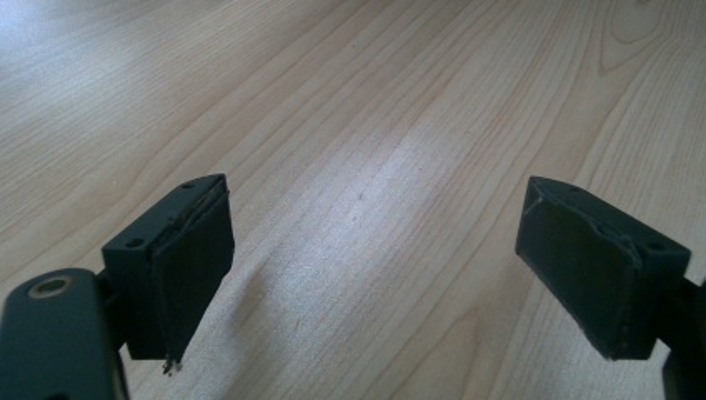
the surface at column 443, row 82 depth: 16.7 centimetres.
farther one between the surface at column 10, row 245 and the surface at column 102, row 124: The surface at column 102, row 124.
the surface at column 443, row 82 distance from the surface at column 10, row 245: 17.9 centimetres.
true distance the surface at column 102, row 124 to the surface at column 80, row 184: 2.9 centimetres.
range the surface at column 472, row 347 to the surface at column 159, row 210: 9.6 centimetres.
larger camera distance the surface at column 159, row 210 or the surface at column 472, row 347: The surface at column 472, row 347.
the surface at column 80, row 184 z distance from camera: 13.4 centimetres.
